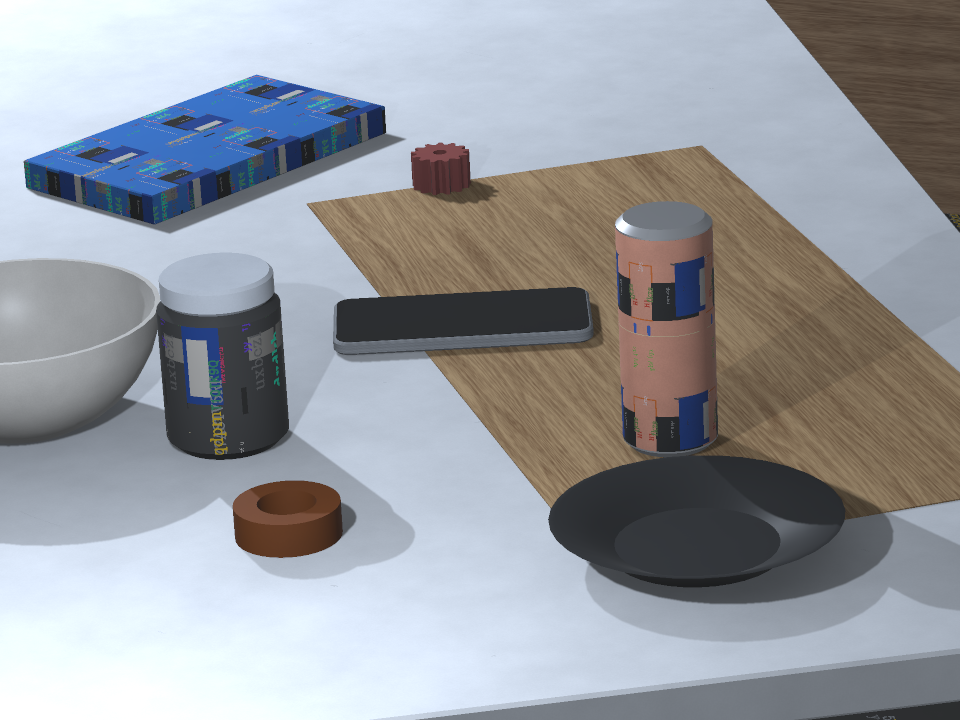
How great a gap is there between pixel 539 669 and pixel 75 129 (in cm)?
92.2

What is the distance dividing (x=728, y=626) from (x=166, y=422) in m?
0.396

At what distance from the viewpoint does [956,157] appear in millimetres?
5199

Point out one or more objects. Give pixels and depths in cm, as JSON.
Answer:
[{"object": "phone", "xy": [462, 321], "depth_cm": 237.2}, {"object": "gear", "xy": [440, 168], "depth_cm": 260.2}]

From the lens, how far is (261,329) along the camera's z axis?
7.201 ft

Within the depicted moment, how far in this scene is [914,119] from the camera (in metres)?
5.205

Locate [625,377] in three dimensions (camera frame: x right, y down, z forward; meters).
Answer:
(0.080, 0.010, 2.185)

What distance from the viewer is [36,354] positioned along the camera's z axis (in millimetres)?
2335

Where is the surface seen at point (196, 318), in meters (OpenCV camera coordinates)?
(-0.156, -0.023, 2.187)

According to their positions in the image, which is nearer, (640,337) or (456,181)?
(640,337)

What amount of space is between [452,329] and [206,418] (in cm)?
21.3

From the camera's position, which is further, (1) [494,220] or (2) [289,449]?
(1) [494,220]

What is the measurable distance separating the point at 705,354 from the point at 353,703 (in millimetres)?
347

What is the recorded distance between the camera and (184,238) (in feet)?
8.381

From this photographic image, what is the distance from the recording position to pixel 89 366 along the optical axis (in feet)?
7.233

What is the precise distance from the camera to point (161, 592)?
2.063 m

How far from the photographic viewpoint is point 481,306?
2394 millimetres

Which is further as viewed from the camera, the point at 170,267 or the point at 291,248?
the point at 291,248
